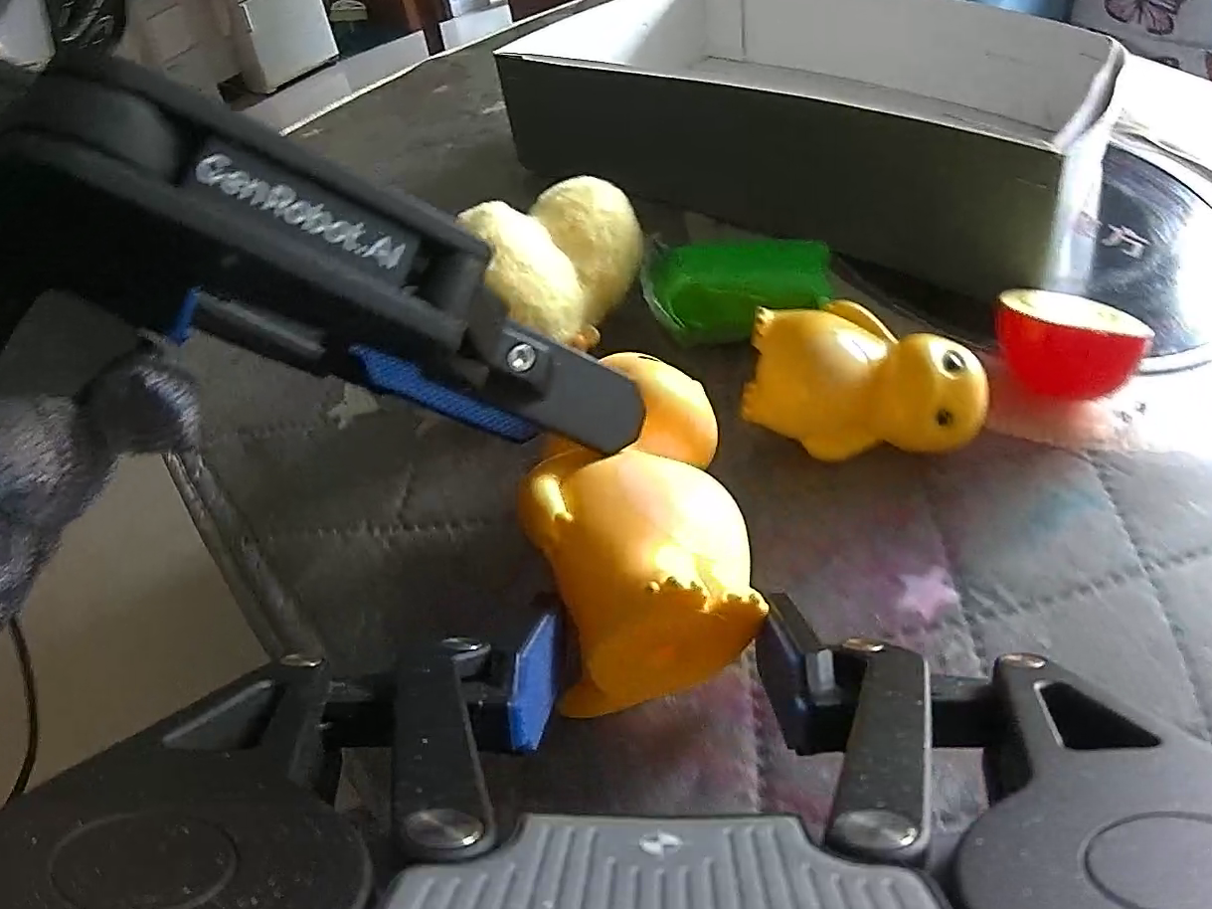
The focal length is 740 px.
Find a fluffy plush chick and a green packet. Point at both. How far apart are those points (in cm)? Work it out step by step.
Fluffy plush chick: pixel (560, 253), depth ≈ 24.0 cm
Green packet: pixel (741, 282), depth ≈ 24.1 cm
Gap in the image plane ≈ 6.1 cm
Depth gap = 24.1 − 24.0 = 0.1 cm
Straight-line distance = √(gap in the image plane² + depth gap²) = √(6.1² + 0.1²) = 6.1 cm
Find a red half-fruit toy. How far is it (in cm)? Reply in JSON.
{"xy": [1069, 352], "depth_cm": 20.2}
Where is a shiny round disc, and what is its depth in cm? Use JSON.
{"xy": [1206, 242], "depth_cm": 28.1}
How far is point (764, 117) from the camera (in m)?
0.27
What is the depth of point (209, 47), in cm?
320.9
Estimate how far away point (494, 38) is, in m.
0.66
